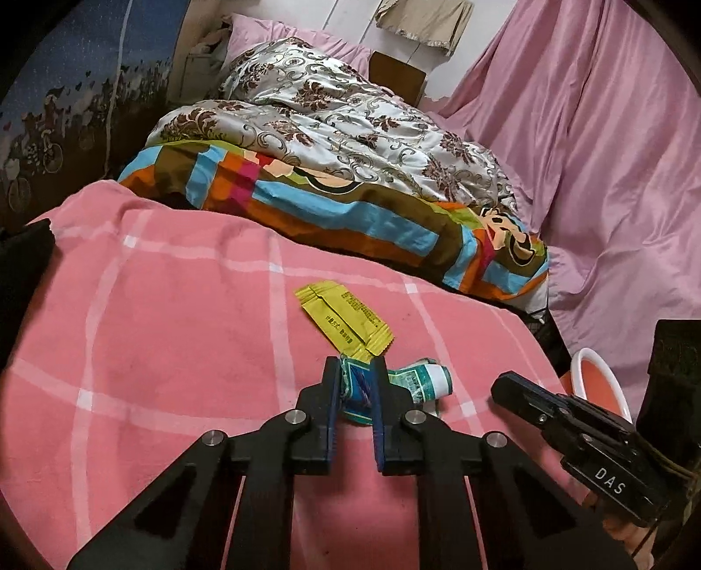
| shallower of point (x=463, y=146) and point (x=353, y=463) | point (x=353, y=463) |
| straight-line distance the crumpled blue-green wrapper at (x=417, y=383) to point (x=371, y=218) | 41.8 cm |
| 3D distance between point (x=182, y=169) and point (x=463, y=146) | 90.2 cm |
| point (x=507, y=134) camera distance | 111.8 cm |
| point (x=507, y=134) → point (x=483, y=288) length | 113.2 cm |
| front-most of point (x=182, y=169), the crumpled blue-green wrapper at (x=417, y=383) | the crumpled blue-green wrapper at (x=417, y=383) |
